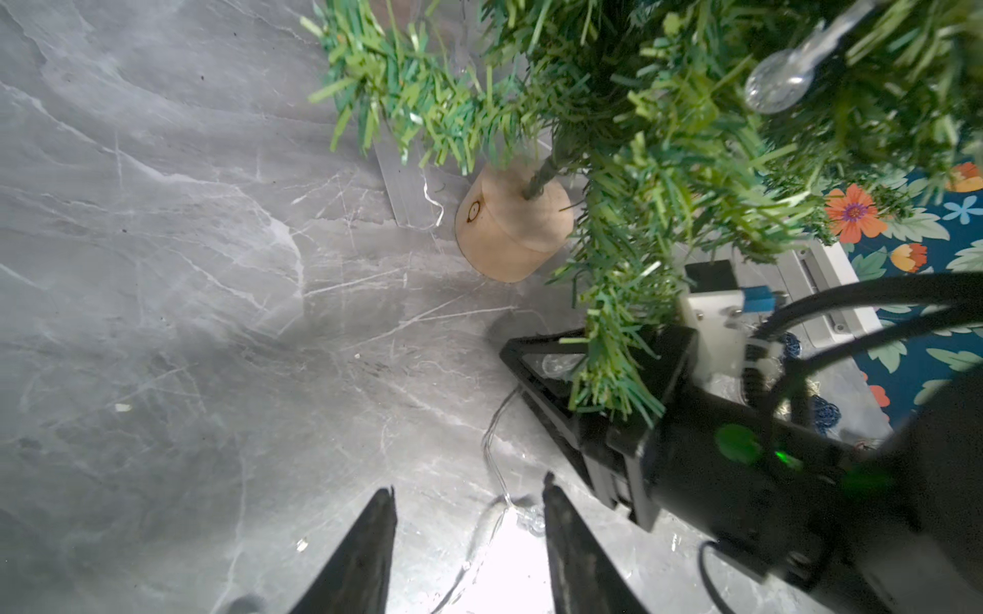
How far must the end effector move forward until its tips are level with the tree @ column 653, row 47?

Approximately 7.7 centimetres.

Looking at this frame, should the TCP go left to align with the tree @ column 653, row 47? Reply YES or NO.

NO

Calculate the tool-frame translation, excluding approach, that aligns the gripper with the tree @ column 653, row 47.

6.0 centimetres right, 10.9 centimetres up.

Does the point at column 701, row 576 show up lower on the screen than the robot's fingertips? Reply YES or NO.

YES.

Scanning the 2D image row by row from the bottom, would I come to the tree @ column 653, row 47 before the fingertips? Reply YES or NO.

NO.

